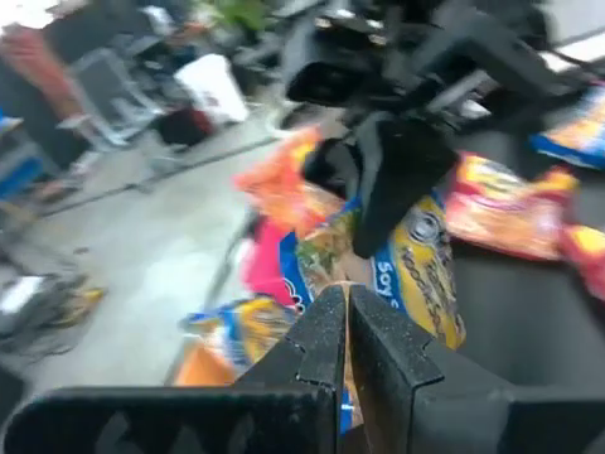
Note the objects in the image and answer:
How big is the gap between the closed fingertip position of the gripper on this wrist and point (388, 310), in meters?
0.024

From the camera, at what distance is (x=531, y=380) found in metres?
0.315

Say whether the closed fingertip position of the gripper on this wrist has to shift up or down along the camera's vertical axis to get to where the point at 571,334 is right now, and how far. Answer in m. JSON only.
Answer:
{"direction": "down", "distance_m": 0.068}

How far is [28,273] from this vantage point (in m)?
3.009

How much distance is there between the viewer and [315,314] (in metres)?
0.084

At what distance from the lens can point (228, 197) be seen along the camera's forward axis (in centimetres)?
285.1

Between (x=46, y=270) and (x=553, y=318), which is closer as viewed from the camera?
(x=553, y=318)

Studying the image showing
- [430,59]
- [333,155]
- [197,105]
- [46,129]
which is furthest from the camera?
[46,129]

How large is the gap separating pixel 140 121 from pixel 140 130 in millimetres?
78

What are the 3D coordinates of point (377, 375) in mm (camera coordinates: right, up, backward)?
(14, -27, -74)

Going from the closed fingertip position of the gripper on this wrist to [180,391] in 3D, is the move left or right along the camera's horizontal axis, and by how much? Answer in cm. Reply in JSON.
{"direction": "left", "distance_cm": 2.2}

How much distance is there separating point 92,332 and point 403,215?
250.0cm

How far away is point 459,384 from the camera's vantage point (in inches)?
2.26

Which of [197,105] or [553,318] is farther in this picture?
[197,105]

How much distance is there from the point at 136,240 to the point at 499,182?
2921mm

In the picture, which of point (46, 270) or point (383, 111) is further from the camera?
point (46, 270)

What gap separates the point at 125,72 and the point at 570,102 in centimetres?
361.7

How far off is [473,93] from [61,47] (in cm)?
462.0

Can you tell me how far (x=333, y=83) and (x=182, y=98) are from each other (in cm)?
386.1

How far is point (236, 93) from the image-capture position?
3715 mm

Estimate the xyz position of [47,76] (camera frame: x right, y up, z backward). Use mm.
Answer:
(-2459, 1452, -3947)

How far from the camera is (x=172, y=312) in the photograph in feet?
6.968

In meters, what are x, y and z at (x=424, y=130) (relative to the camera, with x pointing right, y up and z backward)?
(0.068, 0.054, -0.228)

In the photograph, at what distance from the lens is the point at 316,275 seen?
211mm

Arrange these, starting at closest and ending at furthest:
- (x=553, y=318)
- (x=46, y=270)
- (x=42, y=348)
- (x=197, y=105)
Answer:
(x=553, y=318)
(x=42, y=348)
(x=46, y=270)
(x=197, y=105)

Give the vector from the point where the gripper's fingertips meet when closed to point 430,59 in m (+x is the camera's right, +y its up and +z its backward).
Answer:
(0.048, 0.098, -0.081)

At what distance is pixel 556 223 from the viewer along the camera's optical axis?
38.1cm
